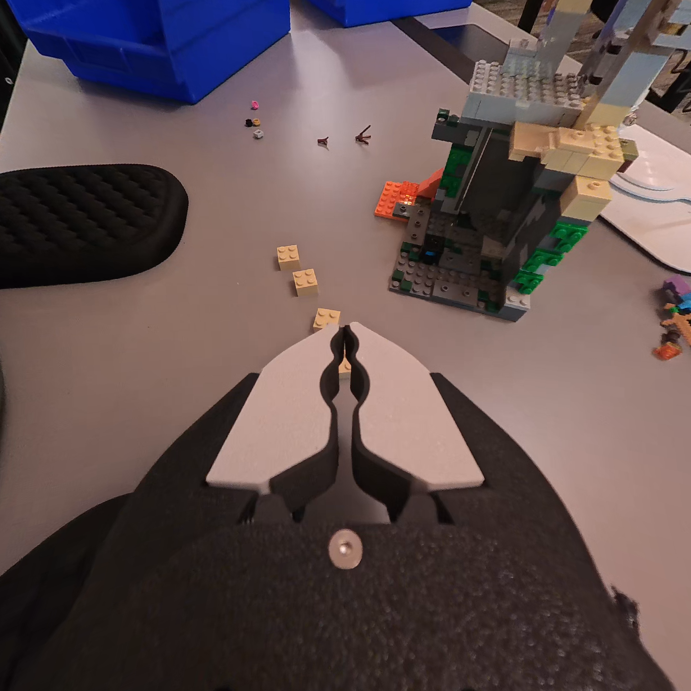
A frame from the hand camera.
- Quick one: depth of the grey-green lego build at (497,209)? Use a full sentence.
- Along the camera's viewing axis, the grey-green lego build at (497,209) is 24.4 cm out.
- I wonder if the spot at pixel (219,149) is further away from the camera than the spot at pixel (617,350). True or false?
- true
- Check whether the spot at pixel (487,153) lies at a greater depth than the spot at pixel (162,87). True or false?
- false
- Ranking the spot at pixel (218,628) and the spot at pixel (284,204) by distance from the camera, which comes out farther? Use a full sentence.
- Comparing how far the spot at pixel (218,628) and the spot at pixel (284,204) are from the camera, the farther is the spot at pixel (284,204).
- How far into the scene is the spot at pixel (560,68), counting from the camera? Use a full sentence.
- From the look of it, the spot at pixel (560,68) is 42.0 cm from the camera.
